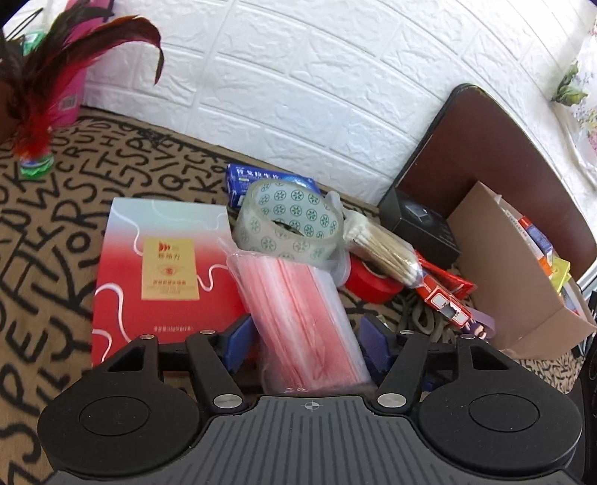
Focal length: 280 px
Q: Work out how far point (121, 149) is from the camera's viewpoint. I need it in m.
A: about 0.247 meters
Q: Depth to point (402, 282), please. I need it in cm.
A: about 24.2 centimeters
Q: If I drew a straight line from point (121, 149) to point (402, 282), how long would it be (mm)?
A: about 330 millimeters
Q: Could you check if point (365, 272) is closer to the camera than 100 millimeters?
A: no
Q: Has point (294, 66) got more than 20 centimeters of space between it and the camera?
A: yes
